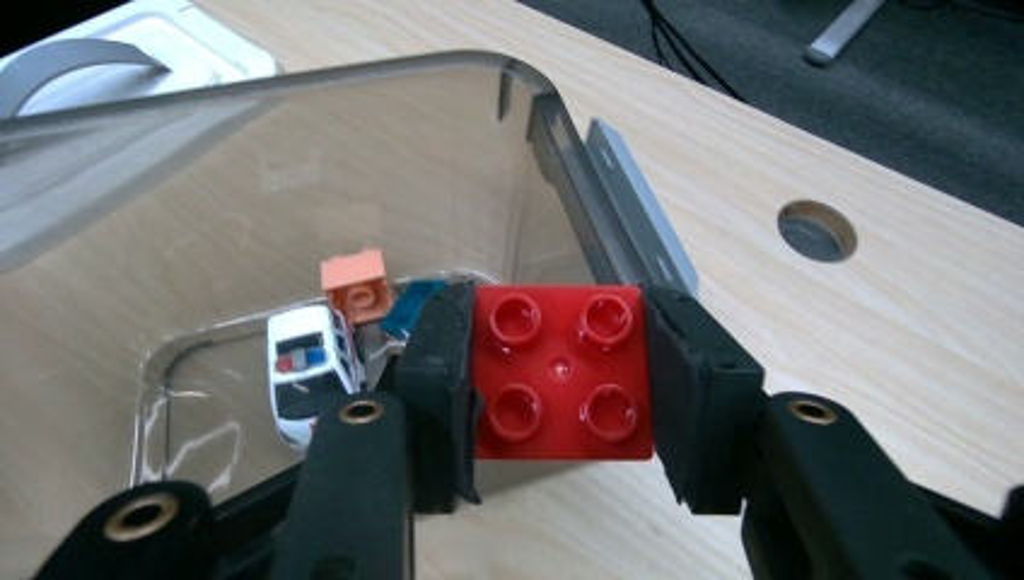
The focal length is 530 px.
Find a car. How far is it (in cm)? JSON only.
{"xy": [310, 368], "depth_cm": 23.0}
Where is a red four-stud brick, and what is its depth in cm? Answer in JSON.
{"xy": [561, 368], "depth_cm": 9.6}
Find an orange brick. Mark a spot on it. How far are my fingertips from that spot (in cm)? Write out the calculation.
Where the fingertips would meet: pixel (552, 320), depth ≈ 11.2 cm
Orange brick: pixel (358, 283), depth ≈ 26.8 cm
Forward = object depth − fingertip depth = 26.8 − 11.2 = 15.6 cm
Right of the fingertips ≈ -8.7 cm
Down from the fingertips ≈ -0.9 cm
Total distance = √(forward² + right² + down²) = √(15.6² + (-8.7)² + (-0.9)²) = 17.9 cm
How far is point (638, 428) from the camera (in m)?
0.091
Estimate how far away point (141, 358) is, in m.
0.277
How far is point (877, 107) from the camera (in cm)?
132.1
